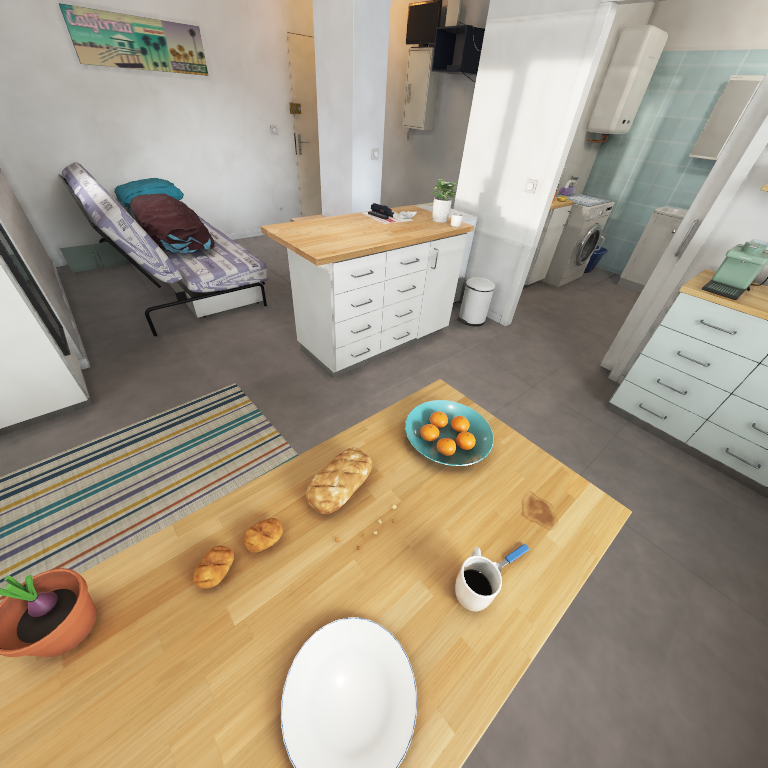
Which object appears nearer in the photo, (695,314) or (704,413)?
(695,314)

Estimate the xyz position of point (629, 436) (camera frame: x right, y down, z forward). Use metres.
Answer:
(1.564, 0.334, 2.208)

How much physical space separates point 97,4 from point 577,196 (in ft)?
15.616

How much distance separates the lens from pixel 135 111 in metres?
3.363

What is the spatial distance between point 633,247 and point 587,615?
14.670 ft

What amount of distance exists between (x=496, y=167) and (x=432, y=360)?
161.2cm

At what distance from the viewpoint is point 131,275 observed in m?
3.532

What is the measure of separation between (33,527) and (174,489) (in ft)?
1.813

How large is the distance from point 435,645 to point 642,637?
1239mm

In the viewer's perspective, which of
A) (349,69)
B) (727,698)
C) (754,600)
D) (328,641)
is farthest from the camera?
(349,69)

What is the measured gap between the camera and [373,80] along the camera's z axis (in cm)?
296.7

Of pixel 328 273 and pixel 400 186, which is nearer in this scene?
pixel 328 273

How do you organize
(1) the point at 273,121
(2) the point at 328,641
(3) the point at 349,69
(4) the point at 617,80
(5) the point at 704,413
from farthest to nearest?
(1) the point at 273,121, (4) the point at 617,80, (3) the point at 349,69, (5) the point at 704,413, (2) the point at 328,641

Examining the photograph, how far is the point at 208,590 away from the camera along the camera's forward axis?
718 millimetres

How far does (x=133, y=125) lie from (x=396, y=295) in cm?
336.5

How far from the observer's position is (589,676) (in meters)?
1.251

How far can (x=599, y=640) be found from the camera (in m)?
1.338

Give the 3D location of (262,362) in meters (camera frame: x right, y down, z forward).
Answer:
(-0.896, -0.159, 2.555)

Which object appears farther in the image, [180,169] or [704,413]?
[180,169]

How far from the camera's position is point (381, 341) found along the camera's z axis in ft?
8.246

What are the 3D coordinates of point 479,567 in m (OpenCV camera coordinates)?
(0.205, 0.394, 0.744)

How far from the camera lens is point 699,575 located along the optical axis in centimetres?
155.6

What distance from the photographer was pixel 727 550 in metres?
1.657
